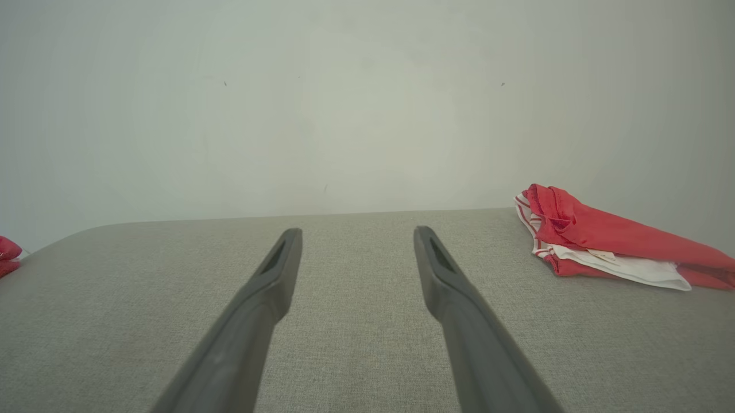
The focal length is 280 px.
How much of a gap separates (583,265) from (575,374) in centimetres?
13.2

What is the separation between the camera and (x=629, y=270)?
0.898 ft

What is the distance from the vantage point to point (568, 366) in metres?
0.192

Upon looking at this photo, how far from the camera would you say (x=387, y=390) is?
18.4cm

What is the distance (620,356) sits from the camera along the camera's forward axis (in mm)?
197

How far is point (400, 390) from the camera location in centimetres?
18.4

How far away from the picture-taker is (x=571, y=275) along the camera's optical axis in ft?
0.932

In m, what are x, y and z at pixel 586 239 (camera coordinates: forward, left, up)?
(0.304, -0.242, -0.038)

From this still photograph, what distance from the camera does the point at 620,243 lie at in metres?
0.294

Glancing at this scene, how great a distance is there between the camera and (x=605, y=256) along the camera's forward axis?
0.939 ft

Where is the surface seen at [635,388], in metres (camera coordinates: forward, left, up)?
(0.178, -0.181, -0.124)

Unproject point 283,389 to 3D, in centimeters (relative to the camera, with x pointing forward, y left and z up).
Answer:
(18.6, 5.5, -12.3)

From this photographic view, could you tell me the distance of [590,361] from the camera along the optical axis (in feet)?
0.642
